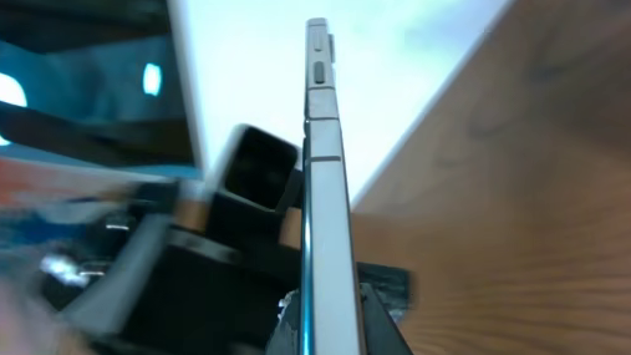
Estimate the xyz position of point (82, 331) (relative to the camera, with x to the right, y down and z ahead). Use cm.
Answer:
(-9.1, 6.1, 15.9)

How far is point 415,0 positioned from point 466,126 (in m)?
0.159

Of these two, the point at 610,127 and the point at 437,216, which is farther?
the point at 437,216

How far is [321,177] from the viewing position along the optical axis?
89 mm

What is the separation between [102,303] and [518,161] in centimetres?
36.2

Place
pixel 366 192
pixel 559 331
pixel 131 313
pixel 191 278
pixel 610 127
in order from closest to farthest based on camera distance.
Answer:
pixel 131 313, pixel 191 278, pixel 610 127, pixel 559 331, pixel 366 192

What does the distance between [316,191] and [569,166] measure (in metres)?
0.308

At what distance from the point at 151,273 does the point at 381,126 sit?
1.675 feet

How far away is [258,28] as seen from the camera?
1.580 feet

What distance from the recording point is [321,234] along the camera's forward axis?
7.8cm

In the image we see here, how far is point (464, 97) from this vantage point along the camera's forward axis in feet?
1.632

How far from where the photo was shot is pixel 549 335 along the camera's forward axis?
0.319 meters

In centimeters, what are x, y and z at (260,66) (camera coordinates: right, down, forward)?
(-7.4, -14.9, 54.4)

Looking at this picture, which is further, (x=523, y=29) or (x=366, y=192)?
(x=366, y=192)

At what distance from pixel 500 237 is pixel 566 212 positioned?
90 millimetres

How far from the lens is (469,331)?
1.419 ft

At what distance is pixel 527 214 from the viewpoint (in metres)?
0.361

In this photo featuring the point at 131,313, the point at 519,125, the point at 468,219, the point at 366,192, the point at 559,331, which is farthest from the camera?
the point at 366,192

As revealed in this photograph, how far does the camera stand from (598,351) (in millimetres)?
273

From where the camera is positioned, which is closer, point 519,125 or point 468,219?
point 519,125

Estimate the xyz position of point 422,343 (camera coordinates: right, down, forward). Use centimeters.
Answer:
(14.5, 22.3, 54.2)

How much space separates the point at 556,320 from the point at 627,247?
0.087 meters

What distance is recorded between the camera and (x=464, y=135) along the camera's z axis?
0.488m
